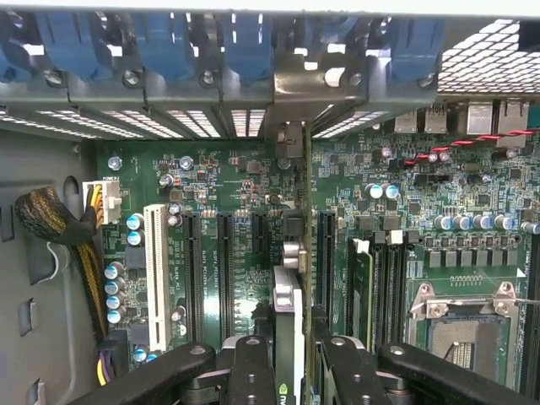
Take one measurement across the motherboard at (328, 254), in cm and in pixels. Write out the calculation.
Physical span ≈ 27.6 cm
Opposite edges: (103, 247), (530, 262)
Apparent span = √((530 − 103)² + (262 − 247)²) = 427 px
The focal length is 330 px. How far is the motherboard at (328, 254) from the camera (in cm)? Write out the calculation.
Depth = focal length × physical span ÷ apparent span = 330 × 27.6 ÷ 427 = 21.3 cm
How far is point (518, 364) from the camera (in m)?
0.226
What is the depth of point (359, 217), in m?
0.208
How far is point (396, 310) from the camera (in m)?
0.213
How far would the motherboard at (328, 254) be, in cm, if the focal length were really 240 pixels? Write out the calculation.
Depth = focal length × physical span ÷ apparent span = 240 × 27.6 ÷ 427 = 15.5 cm
